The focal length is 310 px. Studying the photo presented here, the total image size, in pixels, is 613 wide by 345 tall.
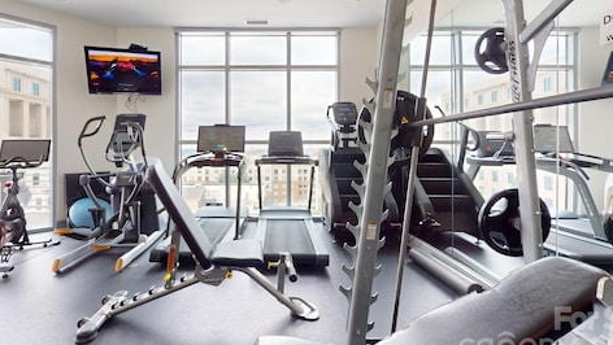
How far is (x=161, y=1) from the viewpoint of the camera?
4.42 metres

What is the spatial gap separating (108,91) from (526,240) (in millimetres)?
5830

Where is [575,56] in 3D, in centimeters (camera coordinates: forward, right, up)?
(224, 177, 78)

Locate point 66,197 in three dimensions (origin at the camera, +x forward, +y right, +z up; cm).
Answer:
(480, -396, -41)

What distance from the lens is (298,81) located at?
5920mm

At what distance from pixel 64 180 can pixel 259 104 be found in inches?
141

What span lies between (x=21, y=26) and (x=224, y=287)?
5170 mm

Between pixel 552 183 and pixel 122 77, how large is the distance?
585 cm

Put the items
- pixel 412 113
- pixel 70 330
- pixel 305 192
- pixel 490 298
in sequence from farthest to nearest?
pixel 305 192
pixel 70 330
pixel 412 113
pixel 490 298

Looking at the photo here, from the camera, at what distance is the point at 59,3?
430cm

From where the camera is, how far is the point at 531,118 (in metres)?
1.60

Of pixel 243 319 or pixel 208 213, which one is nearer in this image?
pixel 243 319

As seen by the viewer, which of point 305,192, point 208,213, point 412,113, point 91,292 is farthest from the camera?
point 305,192

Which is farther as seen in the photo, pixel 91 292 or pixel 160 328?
pixel 91 292

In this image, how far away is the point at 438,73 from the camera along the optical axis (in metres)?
4.56

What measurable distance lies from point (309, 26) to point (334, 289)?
467 centimetres

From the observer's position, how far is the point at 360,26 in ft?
19.0

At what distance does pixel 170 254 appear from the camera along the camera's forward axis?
2182 millimetres

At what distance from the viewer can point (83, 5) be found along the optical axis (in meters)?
4.42

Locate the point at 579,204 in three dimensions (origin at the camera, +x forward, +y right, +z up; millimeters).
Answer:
(2484, 1914, -208)

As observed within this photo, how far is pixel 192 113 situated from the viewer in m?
5.80

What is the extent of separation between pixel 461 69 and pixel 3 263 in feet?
18.7
